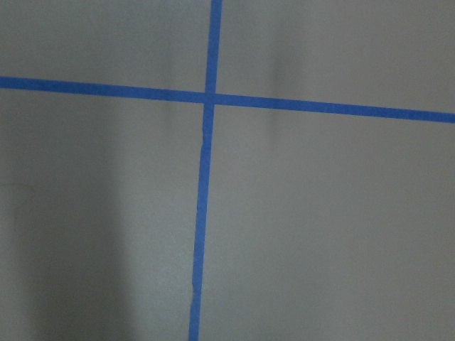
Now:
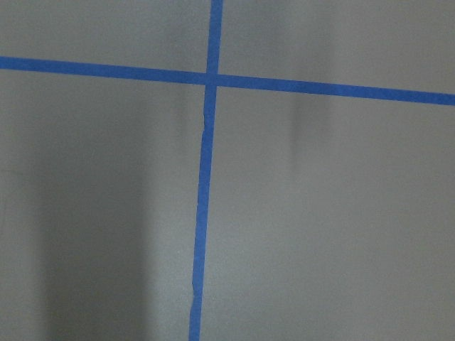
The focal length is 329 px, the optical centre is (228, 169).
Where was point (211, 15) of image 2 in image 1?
[209, 38]
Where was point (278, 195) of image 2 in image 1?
[269, 201]
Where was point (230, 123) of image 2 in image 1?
[226, 137]
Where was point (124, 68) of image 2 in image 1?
[127, 87]
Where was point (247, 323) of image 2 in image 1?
[241, 316]
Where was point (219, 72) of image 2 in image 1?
[216, 92]
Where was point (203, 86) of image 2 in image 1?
[202, 104]
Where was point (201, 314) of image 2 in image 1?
[200, 310]
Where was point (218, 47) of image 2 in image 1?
[215, 68]
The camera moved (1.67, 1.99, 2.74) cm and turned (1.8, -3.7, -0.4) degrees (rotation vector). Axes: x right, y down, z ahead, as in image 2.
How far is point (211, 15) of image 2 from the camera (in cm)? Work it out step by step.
Same point in image 1: (209, 38)
Lens distortion: small
With the camera's turn undone = (209, 38) rotated by (-1.8, 3.7, 0.4) degrees = (231, 50)
Disparity in y = 50 - 15 = 35 px
Pixels from centre = 50 - 169 = -119 px
Depth = (focal length × move down - pixels from centre × move ahead) / disparity = (329 × 1.99 - (-119) × 2.74) / 35 = (654.71 - (-326.06)) / 35 = 980.77 / 35 = 28.0 cm
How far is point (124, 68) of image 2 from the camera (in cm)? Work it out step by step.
Same point in image 1: (127, 87)
Lens distortion: small
With the camera's turn undone = (127, 87) rotated by (-1.8, 3.7, 0.4) degrees = (151, 99)
Disparity in y = 99 - 68 = 31 px
Pixels from centre = 99 - 169 = -70 px
Depth = (focal length × move down - pixels from centre × move ahead) / disparity = (329 × 1.99 - (-70) × 2.74) / 31 = (654.71 - (-191.8)) / 31 = 846.51 / 31 = 27.3 cm
